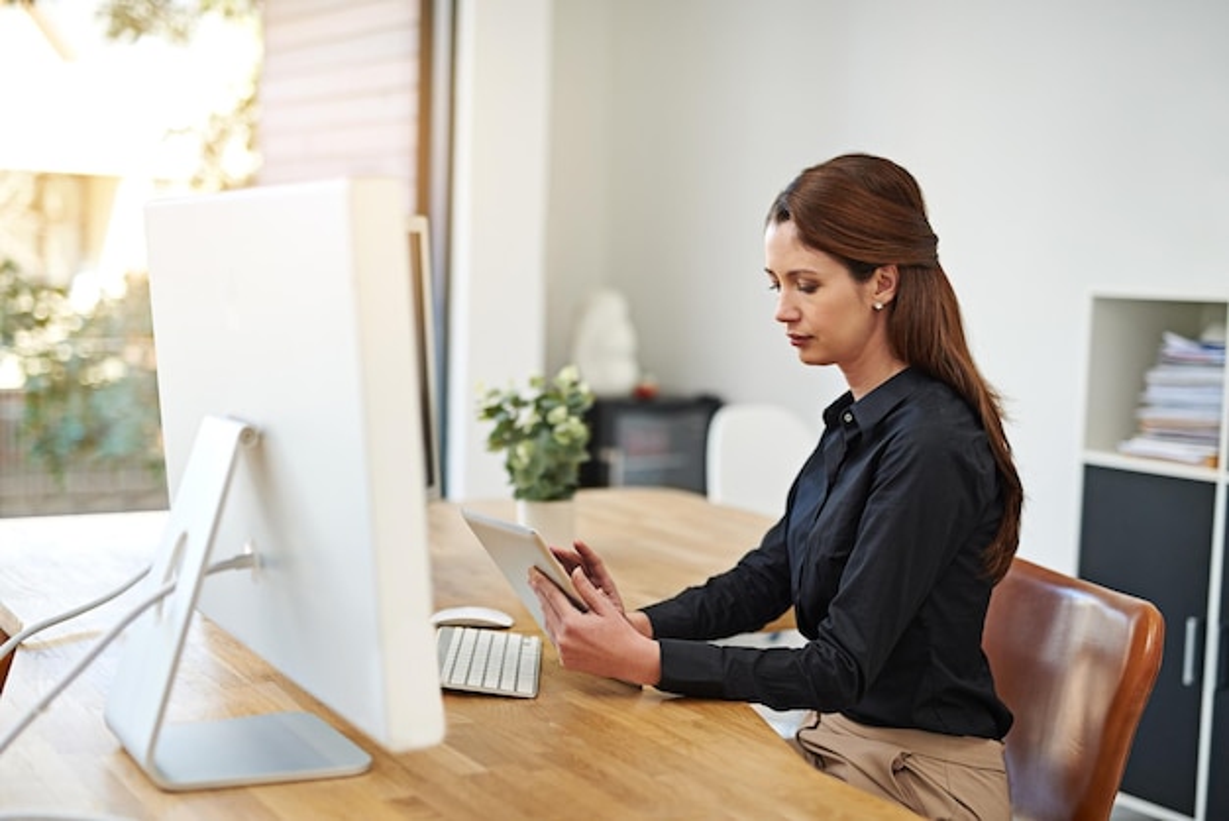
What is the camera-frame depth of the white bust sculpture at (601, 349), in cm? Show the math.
Edges: (599, 289), (609, 397)
Physical size across the view ≈ 37.9 cm
Size in pixels = √((609 − 599)² + (397 − 289)²) = 108 px
Focal length ≈ 1500 px
Distance = focal length × physical size / size in pixels = 1500 × 37.9 / 108 = 526.4 cm
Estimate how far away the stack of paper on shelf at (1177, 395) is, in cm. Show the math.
Edges: (1172, 331), (1173, 462)
Physical size across the view ≈ 30.5 cm
Size in pixels = √((1173 − 1172)² + (462 − 331)²) = 131 px
Distance = focal length × physical size / size in pixels = 1500 × 30.5 / 131 = 349.2 cm
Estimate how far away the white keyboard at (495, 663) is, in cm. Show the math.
Edges: (437, 655), (541, 666)
Physical size across the view ≈ 13.3 cm
Size in pixels = √((541 − 437)² + (666 − 655)²) = 105 px
Distance = focal length × physical size / size in pixels = 1500 × 13.3 / 105 = 190.0 cm
